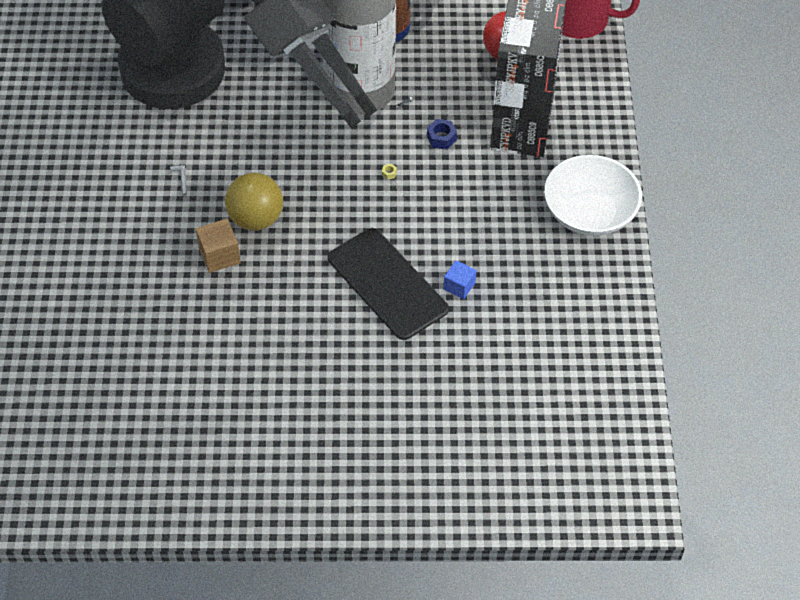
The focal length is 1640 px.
| the box located at (526, 75) z-depth | 6.1 ft |
| distance between the box located at (526, 75) and the nut located at (441, 140) | 0.5 ft |
| depth to the spot at pixel (75, 429) | 5.7 ft |
| camera-to-nut located at (441, 140) distance | 6.4 ft |
| viewer distance to the phone located at (388, 283) | 6.1 ft |
| distance from camera to the cube located at (459, 279) | 6.0 ft |
| viewer distance to the spot at pixel (244, 40) | 6.8 ft |
| depth of the spot at pixel (192, 279) | 6.1 ft |
